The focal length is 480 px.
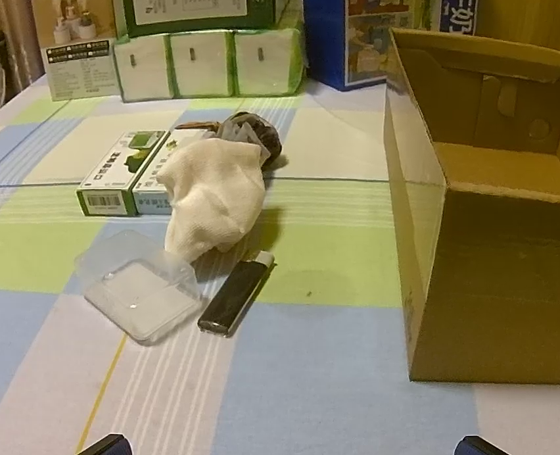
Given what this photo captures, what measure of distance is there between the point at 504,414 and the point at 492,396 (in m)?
0.014

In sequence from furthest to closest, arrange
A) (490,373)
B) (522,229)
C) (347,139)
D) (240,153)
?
(347,139) > (240,153) > (490,373) > (522,229)

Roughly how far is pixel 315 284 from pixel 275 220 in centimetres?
8.8

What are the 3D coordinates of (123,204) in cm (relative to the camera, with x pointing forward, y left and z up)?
(43.3, 14.1, 2.4)

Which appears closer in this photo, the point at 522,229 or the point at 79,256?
the point at 522,229

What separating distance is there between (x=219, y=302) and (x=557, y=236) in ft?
0.697

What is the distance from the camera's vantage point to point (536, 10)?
751 mm

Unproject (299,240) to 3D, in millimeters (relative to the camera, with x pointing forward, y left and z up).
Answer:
(395, -15, -11)

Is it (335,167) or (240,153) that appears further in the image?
(335,167)

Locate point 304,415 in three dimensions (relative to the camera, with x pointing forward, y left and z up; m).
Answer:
(0.257, -0.014, -0.103)

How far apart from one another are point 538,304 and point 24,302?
0.354 metres

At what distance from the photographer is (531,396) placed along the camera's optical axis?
0.846ft

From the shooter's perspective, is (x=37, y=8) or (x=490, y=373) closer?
(x=490, y=373)

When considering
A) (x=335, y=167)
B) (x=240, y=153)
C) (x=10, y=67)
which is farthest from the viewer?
(x=10, y=67)

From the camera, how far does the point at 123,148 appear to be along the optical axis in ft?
1.590

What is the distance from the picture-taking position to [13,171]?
53.7 centimetres

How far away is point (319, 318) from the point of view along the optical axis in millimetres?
320

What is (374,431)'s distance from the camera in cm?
24.6

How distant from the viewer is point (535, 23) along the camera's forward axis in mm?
764

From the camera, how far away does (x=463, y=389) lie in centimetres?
26.6

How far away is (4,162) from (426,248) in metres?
0.537

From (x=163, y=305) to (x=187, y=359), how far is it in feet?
0.183

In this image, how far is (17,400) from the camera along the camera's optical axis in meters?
0.268
